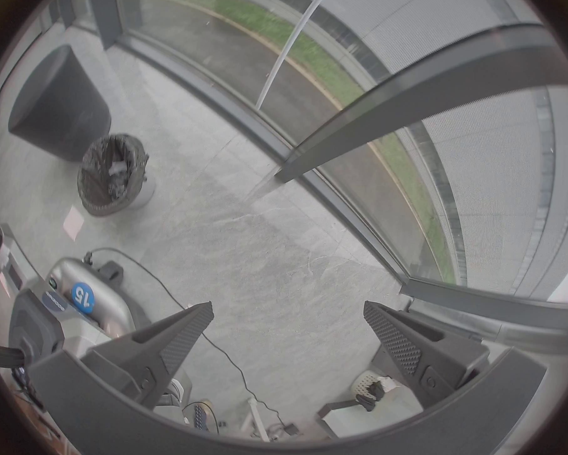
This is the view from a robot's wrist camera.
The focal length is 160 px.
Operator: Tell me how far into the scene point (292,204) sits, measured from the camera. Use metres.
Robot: 0.795
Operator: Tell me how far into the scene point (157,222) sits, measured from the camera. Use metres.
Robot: 0.567
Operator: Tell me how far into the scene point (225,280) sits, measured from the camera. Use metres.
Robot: 0.689
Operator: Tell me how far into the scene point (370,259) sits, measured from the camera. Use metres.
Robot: 1.043
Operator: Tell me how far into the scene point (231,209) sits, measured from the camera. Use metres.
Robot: 0.690
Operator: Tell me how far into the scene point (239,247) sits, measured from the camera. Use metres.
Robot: 0.710
